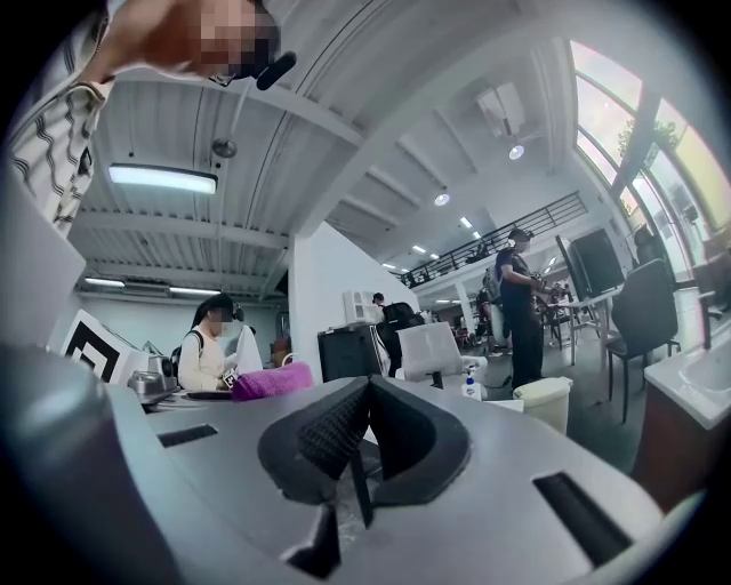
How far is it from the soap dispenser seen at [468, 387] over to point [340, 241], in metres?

3.70 metres.

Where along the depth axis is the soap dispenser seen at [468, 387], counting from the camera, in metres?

0.59 metres.

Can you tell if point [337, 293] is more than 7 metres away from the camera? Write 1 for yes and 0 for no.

0

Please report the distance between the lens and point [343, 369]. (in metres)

1.68 metres.

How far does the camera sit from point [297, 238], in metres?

2.12 metres.

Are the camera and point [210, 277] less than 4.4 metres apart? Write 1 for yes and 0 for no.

1

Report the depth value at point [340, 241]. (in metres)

3.81 metres.

